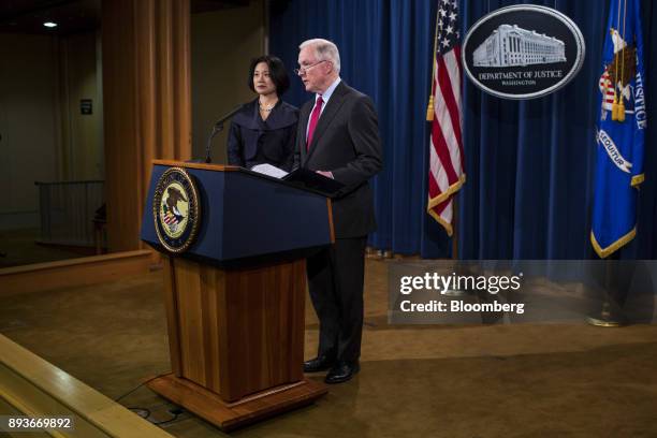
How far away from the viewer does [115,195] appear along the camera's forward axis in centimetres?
616

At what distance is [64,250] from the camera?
807 centimetres

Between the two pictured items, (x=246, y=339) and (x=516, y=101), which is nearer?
(x=246, y=339)

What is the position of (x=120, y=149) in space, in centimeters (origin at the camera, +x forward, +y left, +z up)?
(602, 168, 56)

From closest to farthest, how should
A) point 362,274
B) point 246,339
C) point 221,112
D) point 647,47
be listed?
point 246,339 → point 362,274 → point 647,47 → point 221,112

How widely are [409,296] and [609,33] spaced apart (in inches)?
82.7

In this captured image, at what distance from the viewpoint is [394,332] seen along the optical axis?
4.17m

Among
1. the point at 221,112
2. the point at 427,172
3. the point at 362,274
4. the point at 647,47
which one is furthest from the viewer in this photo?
the point at 221,112

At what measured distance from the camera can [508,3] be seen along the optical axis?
209 inches

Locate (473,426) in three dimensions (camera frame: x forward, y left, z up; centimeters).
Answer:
(279, -54, -78)

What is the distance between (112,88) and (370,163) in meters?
3.64

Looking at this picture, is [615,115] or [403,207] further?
[403,207]

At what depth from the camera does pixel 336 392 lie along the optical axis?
3145 millimetres

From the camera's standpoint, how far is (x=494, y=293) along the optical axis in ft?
16.4

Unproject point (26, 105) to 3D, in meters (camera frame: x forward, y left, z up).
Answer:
(10.12, 4.11, 1.54)

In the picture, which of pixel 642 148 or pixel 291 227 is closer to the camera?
pixel 291 227

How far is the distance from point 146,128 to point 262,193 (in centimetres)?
349

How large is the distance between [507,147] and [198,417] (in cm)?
334

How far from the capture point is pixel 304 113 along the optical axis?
128 inches

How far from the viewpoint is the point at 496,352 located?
3.76 m

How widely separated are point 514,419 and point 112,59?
4.51 meters

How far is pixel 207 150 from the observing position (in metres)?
2.79

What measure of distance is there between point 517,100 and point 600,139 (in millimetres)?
1088
